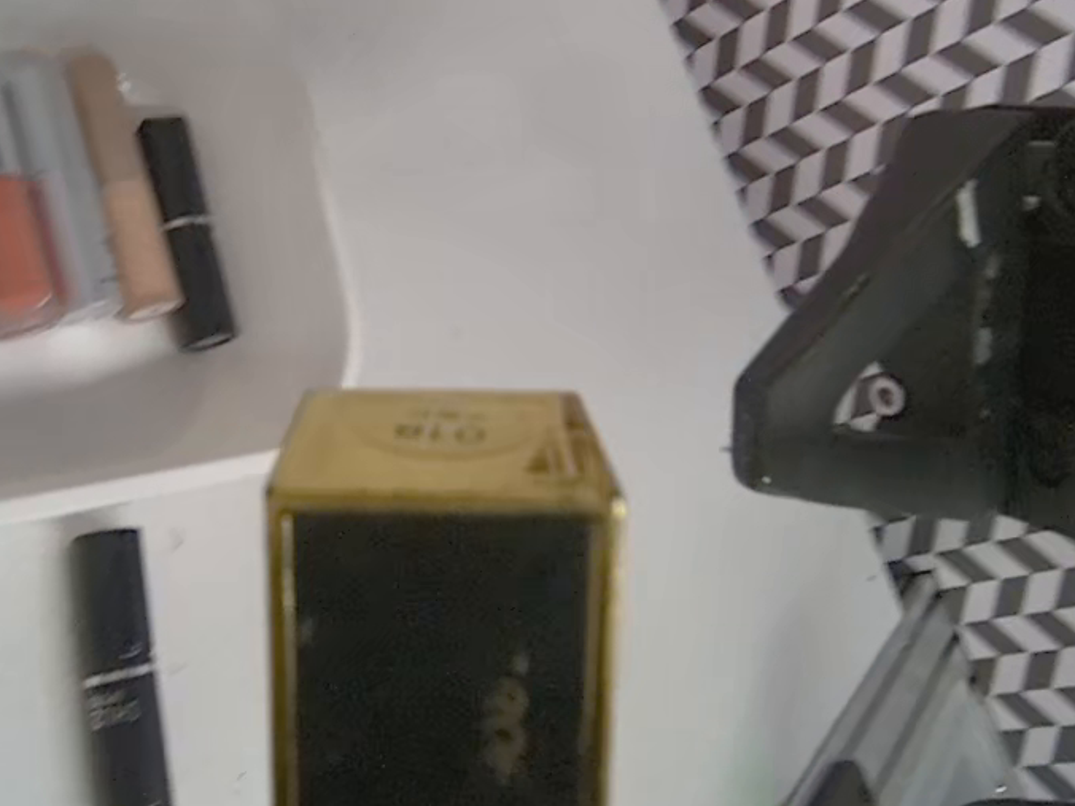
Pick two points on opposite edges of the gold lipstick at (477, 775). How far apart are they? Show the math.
Physical size ≈ 2.4 cm
Opposite edges: (274, 774), (608, 777)
Size in the image = √((608 - 274)² + (777 - 774)²) = 334 px
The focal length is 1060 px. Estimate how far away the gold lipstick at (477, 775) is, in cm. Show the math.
Depth = focal length · physical size / size in the image = 1060 · 2.4 / 334 = 7.6 cm
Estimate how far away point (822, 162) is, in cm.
72.8
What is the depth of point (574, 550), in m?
0.073
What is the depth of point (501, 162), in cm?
55.9
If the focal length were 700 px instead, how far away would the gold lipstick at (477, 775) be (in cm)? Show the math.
Depth = focal length · physical size / size in the image = 700 · 2.4 / 334 = 5.0 cm
